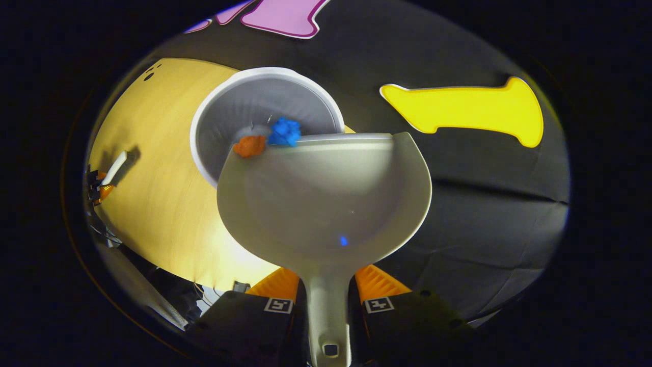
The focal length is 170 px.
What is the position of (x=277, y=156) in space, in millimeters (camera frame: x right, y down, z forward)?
(-58, -42, 181)

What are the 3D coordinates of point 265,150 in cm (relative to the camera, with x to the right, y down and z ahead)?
(-7.5, -5.1, 18.2)

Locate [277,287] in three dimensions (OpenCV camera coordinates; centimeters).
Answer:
(-3.2, 7.4, 8.4)

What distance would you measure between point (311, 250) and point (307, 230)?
0.078 ft

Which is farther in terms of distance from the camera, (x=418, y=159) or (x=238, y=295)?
(x=418, y=159)

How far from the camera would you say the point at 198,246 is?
1.240ft

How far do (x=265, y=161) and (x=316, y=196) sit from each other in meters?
0.077

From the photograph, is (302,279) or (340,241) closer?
(302,279)

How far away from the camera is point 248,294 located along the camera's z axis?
0.066 m

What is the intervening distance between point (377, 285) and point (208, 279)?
647 mm

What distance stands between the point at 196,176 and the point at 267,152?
38.8 centimetres

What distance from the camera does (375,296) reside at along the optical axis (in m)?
0.075

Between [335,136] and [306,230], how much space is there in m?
0.119

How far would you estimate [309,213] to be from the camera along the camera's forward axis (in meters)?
0.166

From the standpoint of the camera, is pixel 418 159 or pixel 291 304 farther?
pixel 418 159

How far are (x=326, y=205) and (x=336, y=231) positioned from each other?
0.107ft

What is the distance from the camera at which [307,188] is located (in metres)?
0.175

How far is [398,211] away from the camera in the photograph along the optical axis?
0.499 ft

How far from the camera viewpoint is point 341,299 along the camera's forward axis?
0.083 meters

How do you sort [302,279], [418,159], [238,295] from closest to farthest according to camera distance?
[238,295], [302,279], [418,159]

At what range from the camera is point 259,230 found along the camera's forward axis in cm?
14.9

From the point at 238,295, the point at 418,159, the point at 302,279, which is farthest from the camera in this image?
the point at 418,159

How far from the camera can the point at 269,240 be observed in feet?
0.470
